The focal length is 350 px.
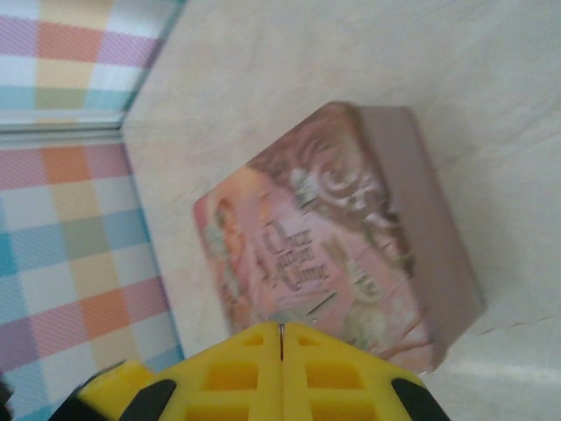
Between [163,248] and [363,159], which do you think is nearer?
[363,159]

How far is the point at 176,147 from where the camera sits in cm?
59.5

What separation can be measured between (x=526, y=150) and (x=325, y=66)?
0.182 m

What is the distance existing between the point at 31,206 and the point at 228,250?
2.003 ft

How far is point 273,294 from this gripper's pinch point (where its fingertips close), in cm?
22.0

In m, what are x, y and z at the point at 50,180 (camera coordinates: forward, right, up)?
(0.763, -0.505, 0.070)

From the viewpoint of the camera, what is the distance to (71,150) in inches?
31.68

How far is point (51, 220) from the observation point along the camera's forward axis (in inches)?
29.31

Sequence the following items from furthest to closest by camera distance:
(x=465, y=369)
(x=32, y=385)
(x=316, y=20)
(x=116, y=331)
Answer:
(x=116, y=331) > (x=32, y=385) > (x=316, y=20) > (x=465, y=369)

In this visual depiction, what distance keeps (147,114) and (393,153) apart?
569 millimetres

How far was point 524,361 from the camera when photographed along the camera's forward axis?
0.239 metres

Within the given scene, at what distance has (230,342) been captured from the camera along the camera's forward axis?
0.261 feet

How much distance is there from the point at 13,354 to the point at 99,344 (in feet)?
0.485

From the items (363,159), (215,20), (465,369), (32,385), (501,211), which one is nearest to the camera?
(363,159)

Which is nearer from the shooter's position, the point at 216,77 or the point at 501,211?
the point at 501,211

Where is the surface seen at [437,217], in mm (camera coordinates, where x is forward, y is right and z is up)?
(242, 114, -4)

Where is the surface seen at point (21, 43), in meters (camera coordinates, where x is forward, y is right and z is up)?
(0.520, -0.388, 0.256)

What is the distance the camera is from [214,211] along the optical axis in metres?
0.357

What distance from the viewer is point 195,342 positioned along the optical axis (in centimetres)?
69.6

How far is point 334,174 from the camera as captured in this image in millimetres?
227

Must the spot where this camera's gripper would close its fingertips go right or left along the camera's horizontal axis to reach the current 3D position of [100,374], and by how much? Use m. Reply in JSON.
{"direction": "left", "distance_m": 0.148}

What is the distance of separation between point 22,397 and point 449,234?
2.613 feet

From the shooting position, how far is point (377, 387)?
61 millimetres

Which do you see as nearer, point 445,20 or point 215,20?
point 445,20

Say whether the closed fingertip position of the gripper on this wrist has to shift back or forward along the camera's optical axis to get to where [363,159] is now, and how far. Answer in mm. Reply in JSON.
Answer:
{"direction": "forward", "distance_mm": 117}

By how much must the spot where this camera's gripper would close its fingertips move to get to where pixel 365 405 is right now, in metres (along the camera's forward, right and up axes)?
(-0.034, 0.014, 0.002)

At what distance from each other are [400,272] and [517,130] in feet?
0.391
